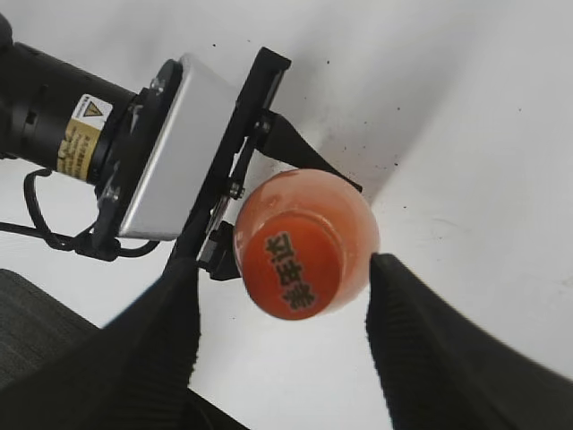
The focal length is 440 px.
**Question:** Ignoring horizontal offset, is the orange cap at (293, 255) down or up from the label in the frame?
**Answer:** down

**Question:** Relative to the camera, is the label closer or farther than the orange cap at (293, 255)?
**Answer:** farther

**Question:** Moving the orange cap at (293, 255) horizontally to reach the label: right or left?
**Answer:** left

